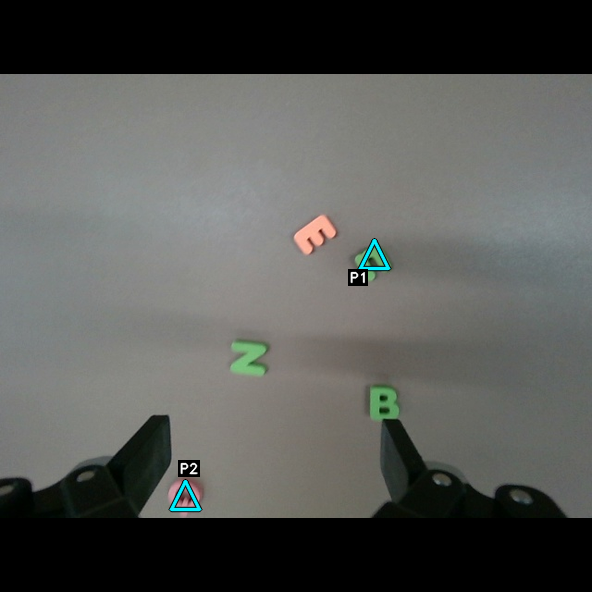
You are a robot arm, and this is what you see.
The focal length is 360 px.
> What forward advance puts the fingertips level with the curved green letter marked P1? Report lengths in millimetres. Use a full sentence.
The along-axis distance from the fingertips to the curved green letter marked P1 works out to 138 mm.
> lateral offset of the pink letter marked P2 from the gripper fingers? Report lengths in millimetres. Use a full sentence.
To be in line with the pink letter marked P2, the fingertips should slide 106 mm to the left.
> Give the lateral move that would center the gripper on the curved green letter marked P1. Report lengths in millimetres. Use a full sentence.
For the fingers to line up with the curved green letter marked P1, the hand should shift 72 mm to the right.
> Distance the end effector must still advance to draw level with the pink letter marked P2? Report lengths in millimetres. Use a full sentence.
In the pointing direction, the distance still to close between the jaws and the pink letter marked P2 is 187 mm.
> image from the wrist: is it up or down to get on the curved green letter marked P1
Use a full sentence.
From the wrist cam's viewpoint, getting the tool on the curved green letter marked P1 means going up.
